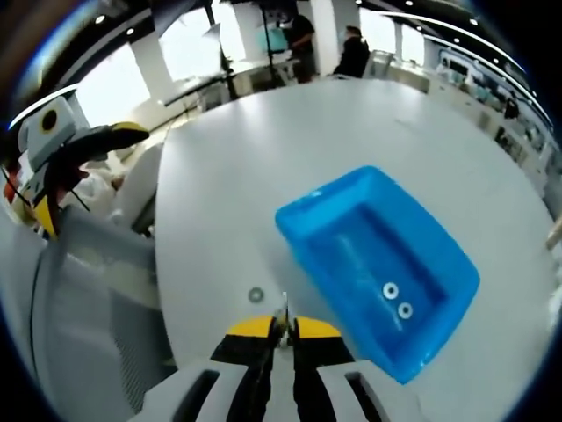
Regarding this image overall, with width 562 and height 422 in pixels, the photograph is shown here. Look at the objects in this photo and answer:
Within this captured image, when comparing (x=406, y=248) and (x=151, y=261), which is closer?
(x=406, y=248)

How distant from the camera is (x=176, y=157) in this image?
0.370 m

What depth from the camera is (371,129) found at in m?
0.326

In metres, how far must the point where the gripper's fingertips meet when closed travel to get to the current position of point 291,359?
0.056

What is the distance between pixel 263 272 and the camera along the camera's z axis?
187mm

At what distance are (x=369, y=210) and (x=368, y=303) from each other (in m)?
0.109

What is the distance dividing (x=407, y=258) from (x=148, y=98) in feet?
14.269

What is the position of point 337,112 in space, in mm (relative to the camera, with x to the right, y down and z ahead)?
(138, -289, 389)

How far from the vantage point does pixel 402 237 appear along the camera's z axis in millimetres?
173

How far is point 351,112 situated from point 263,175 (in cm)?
31.0

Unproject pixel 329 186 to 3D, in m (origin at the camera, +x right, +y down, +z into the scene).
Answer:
(0.045, -0.038, 0.170)

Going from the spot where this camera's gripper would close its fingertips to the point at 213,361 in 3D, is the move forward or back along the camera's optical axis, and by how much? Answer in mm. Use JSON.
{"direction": "back", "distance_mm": 72}

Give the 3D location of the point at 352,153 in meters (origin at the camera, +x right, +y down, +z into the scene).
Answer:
(0.117, -0.124, 0.280)

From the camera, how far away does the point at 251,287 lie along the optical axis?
18.0cm

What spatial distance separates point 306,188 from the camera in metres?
0.246

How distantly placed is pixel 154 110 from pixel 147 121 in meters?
0.292

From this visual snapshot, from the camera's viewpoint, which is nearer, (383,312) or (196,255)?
(383,312)

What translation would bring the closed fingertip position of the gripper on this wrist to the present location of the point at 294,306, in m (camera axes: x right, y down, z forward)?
(0.007, 0.013, 0.038)

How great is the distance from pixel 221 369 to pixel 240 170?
286mm

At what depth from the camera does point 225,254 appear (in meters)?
0.205

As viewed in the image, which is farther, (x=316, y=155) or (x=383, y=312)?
(x=316, y=155)

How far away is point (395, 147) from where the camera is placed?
0.929ft

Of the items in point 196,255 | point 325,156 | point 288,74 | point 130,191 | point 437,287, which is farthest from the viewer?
point 288,74

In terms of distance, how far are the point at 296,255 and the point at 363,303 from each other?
0.083 metres

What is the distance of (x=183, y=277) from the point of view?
0.640 feet

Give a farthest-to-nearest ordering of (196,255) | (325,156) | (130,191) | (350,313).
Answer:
1. (130,191)
2. (325,156)
3. (196,255)
4. (350,313)

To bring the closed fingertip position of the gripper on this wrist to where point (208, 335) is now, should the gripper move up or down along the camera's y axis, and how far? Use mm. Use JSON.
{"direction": "down", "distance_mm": 47}
